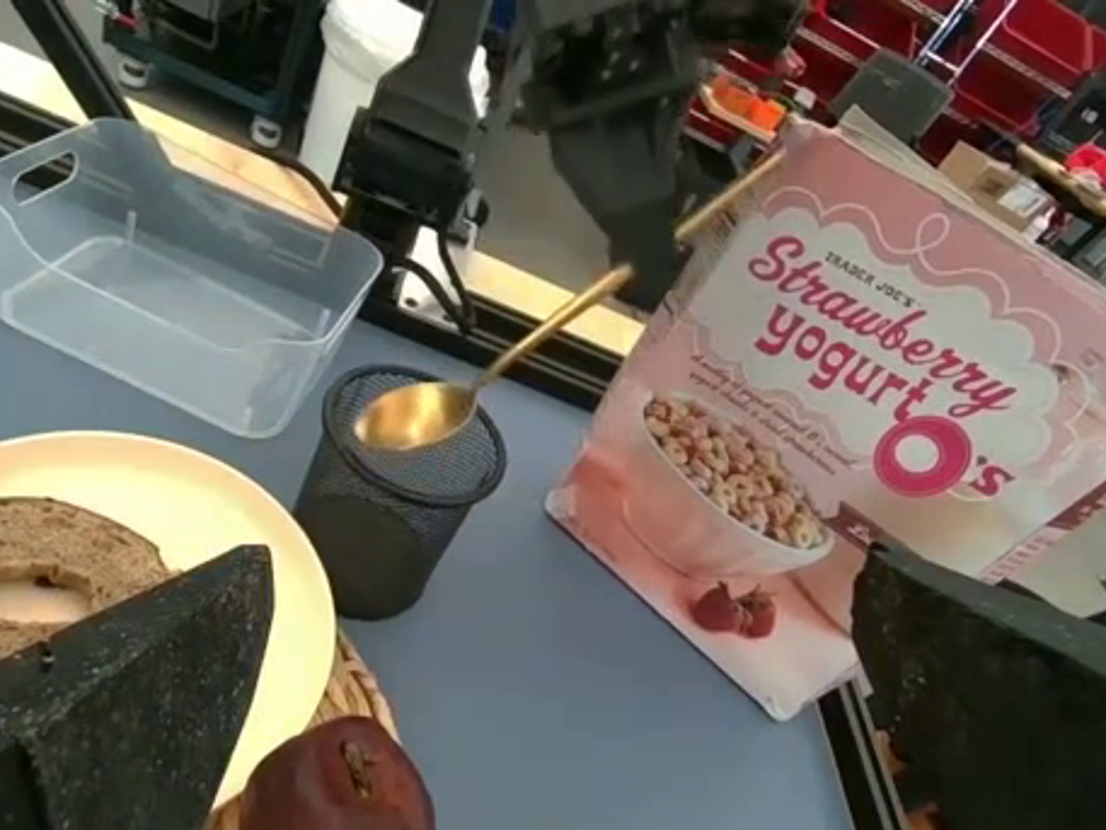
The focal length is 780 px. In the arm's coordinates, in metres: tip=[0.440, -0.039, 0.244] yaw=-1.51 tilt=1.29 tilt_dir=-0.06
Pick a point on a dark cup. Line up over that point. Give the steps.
Dark cup: pixel (383, 504)
Going straight down, the gripper lands: below the picture
Gap right in the picture ≈ 0.011 m
Gap up in the picture ≈ 0.176 m
Picture right, in the arm's axes = (cos(yaw), sin(yaw)) = (cos(-1.51), sin(-1.51)) = (0.061, -0.998)
Picture up, in the arm's axes = (-sin(yaw), cos(yaw)) = (0.998, 0.061)
Move = gap right * picture right + gap up * picture up = 0.011 * (0.061, -0.998) + 0.176 * (0.998, 0.061) = (0.176, 0.000) m
New position = tip + move = (0.440, -0.039) + (0.176, 0.000) = (0.616, -0.039) m
Distance to move = sqrt(0.176^2 + 0.000^2) = 0.176 m
Lined up before the move (within 0.02 m)? 0.176 >= 0.02, so no
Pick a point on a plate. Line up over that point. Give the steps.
Plate: pixel (141, 480)
Going straight down, the gripper lands: below the picture
Gap right in the picture ≈ -0.093 m
Gap up in the picture ≈ 0.200 m
Picture right, in the arm's axes = (cos(yaw), sin(yaw)) = (cos(-1.51), sin(-1.51)) = (0.061, -0.998)
Picture up, in the arm's axes = (-sin(yaw), cos(yaw)) = (0.998, 0.061)
Move = gap right * picture right + gap up * picture up = -0.093 * (0.061, -0.998) + 0.200 * (0.998, 0.061) = (0.194, 0.105) m
New position = tip + move = (0.440, -0.039) + (0.194, 0.105) = (0.634, 0.066) m
Distance to move = sqrt(0.194^2 + 0.105^2) = 0.221 m
Lined up before the move (within 0.02 m)? 0.221 >= 0.02, so no
